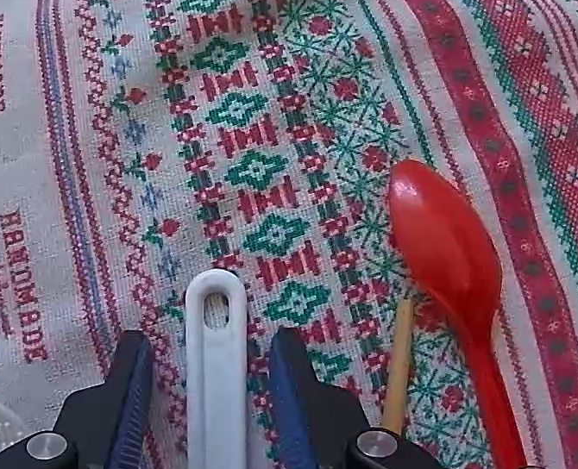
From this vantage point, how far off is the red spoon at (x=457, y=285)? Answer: 12.7 cm
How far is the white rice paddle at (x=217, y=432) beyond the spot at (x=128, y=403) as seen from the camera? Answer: 2.8 cm
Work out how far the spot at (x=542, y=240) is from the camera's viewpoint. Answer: 14.3 cm
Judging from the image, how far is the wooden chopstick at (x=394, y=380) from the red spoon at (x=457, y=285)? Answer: 2.8 cm
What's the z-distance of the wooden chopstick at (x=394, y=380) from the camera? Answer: 12.8 cm
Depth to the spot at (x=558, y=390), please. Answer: 13.4 cm
